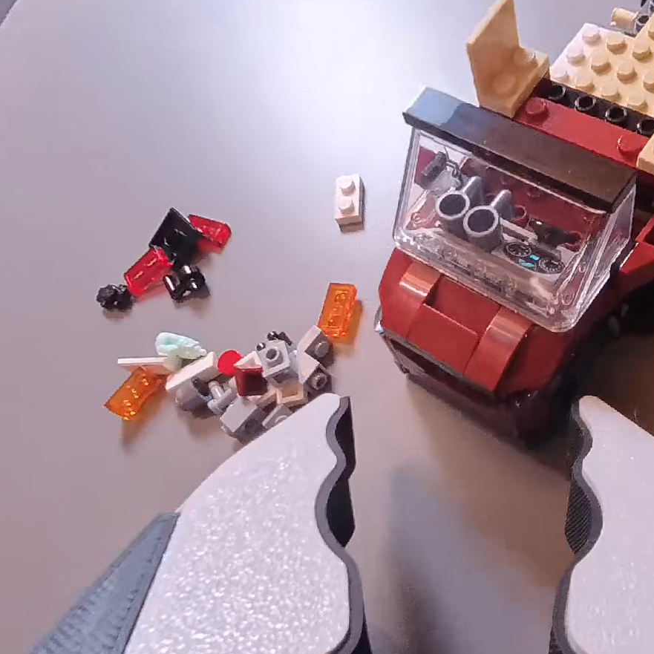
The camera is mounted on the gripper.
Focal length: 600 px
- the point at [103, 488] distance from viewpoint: 0.192 m.
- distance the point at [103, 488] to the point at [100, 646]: 0.126 m.
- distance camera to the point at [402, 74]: 0.228 m.
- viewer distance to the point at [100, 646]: 0.073 m.
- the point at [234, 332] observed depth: 0.202 m.
